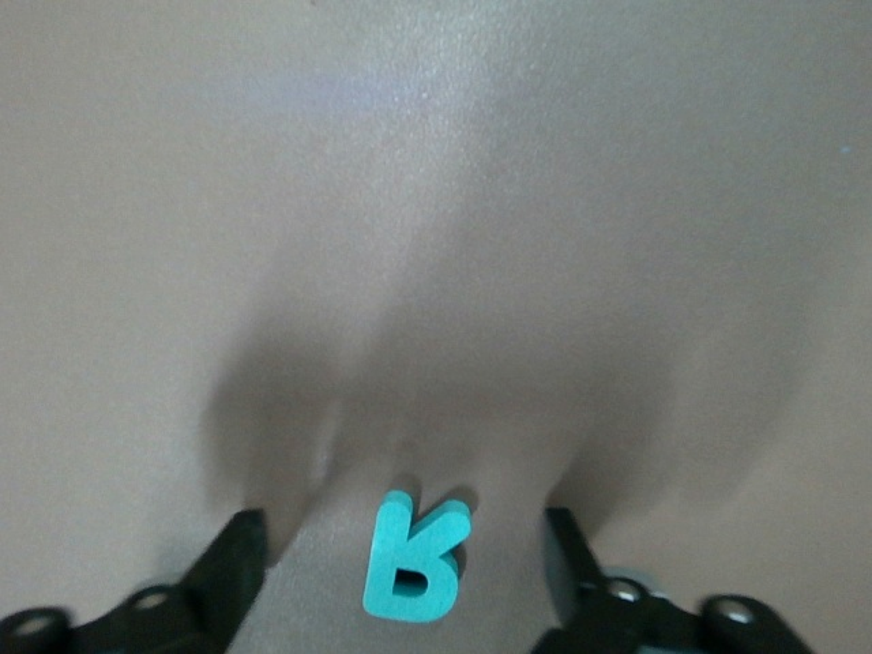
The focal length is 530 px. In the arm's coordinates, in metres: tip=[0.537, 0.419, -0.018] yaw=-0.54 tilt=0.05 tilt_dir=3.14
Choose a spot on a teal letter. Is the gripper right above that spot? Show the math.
Teal letter: at (413, 579)
Spot straight below the gripper: (404, 520)
Gap right in the image ~ 0.003 m
Gap up in the image ~ -0.010 m
Image right, in the arm's axes = (cos(yaw), sin(yaw)) = (cos(-0.54), sin(-0.54)) = (0.858, -0.514)
Image up, in the arm's axes = (-sin(yaw), cos(yaw)) = (0.514, 0.858)
Move = gap right * image right + gap up * image up = 0.003 * (0.858, -0.514) + (-0.010) * (0.514, 0.858) = (-0.003, -0.010) m
New position = tip + move = (0.537, 0.419) + (-0.003, -0.010) = (0.534, 0.409) m
Distance to move = sqrt((-0.003)**2 + (-0.010)**2) = 0.010 m
Lined up (within 0.02 m)? 0.010 < 0.02, so yes
